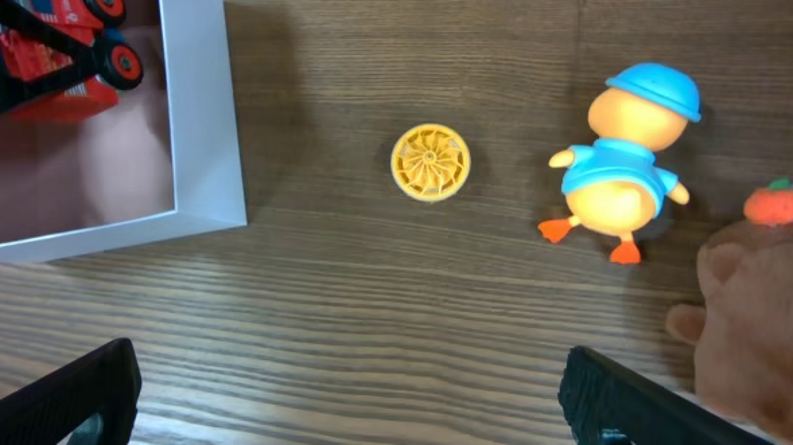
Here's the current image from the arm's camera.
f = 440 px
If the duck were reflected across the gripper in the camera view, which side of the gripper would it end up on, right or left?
left
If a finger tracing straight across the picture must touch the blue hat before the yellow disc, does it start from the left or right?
right
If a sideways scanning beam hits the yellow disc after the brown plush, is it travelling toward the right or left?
left
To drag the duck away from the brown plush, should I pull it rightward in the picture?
no
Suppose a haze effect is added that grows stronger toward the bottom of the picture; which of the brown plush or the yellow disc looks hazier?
the brown plush
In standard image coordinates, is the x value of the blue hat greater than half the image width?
yes
